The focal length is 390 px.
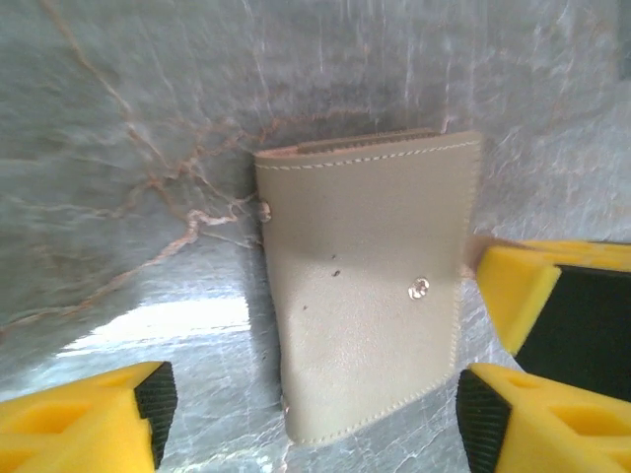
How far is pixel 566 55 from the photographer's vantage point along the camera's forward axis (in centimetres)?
18.5

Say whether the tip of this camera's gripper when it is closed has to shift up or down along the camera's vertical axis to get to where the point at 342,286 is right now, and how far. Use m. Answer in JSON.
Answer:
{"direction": "up", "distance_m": 0.019}

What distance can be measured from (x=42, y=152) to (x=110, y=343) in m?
0.05

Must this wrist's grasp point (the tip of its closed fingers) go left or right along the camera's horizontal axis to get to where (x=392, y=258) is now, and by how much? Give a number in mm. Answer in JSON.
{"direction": "right", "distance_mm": 26}

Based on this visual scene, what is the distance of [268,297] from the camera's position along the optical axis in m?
0.13

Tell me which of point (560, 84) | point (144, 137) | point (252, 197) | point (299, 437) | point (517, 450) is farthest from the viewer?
point (560, 84)

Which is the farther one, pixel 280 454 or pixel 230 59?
pixel 280 454

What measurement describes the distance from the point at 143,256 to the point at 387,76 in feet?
0.32

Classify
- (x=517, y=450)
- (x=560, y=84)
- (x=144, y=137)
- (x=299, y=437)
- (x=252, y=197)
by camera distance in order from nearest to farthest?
(x=517, y=450) < (x=144, y=137) < (x=252, y=197) < (x=299, y=437) < (x=560, y=84)

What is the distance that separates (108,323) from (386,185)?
0.09m

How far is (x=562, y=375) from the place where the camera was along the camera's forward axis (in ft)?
0.39

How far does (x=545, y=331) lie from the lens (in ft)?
0.40

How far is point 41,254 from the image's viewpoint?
0.307ft

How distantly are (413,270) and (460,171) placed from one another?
0.122 feet

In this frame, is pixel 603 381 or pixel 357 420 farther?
pixel 357 420

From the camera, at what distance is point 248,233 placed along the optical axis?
0.12 metres

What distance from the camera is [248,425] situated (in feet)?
0.48

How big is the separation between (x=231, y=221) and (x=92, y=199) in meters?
0.04

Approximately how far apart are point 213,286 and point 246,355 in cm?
3.1

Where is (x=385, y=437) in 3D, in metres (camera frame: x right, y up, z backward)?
(0.039, -0.102, -0.198)

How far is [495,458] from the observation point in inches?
3.17

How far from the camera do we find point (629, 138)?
0.25 m

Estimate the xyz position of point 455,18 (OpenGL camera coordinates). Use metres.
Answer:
(0.054, 0.081, -0.142)

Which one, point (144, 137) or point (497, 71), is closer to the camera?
point (144, 137)

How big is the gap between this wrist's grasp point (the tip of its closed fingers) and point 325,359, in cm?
4.0

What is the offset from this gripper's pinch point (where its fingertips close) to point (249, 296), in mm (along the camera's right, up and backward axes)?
(-21, 15, -35)

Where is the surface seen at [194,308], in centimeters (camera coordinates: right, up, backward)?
(-3.6, -2.2, -12.0)
